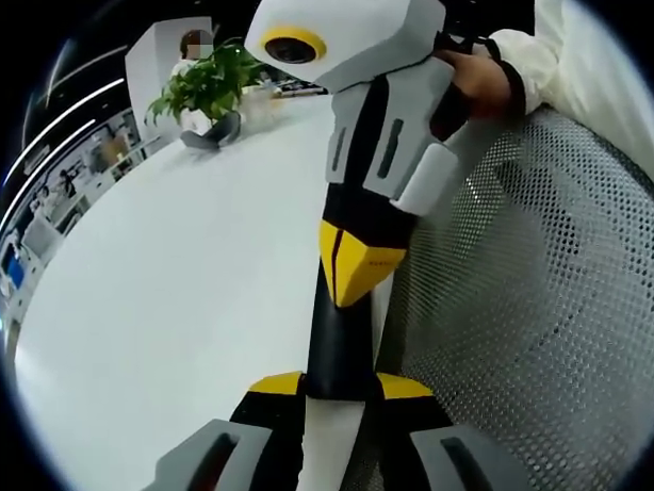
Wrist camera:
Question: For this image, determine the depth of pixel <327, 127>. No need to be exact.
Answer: Pixel <327, 127> sits about 51 cm away.

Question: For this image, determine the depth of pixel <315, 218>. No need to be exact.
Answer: Pixel <315, 218> sits about 23 cm away.

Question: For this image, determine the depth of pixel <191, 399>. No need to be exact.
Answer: Pixel <191, 399> sits about 11 cm away.

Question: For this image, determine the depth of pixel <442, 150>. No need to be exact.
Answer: Pixel <442, 150> sits about 7 cm away.

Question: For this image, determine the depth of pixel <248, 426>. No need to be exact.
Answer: Pixel <248, 426> sits about 6 cm away.

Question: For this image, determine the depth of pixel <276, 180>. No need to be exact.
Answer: Pixel <276, 180> sits about 31 cm away.

